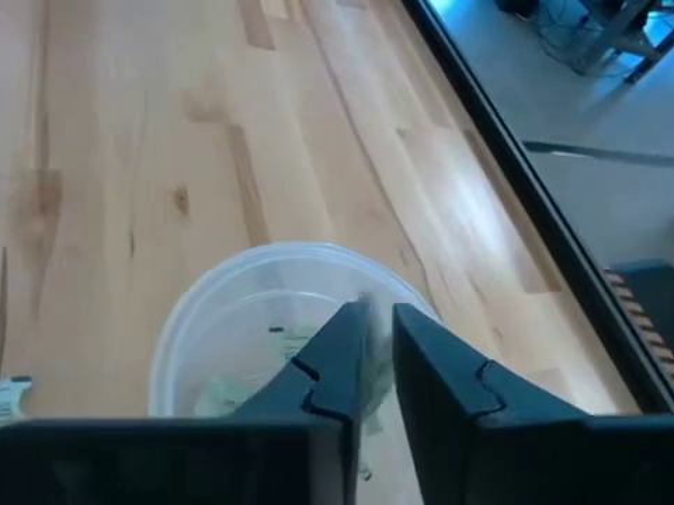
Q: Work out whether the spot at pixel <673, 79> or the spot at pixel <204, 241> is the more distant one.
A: spot at pixel <673, 79>
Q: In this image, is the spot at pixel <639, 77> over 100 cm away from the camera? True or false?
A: true
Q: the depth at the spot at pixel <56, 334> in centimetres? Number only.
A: 20.4
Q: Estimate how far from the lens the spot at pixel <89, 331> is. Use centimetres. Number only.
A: 21.0
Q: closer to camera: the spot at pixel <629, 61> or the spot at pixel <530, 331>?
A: spot at pixel <530, 331>
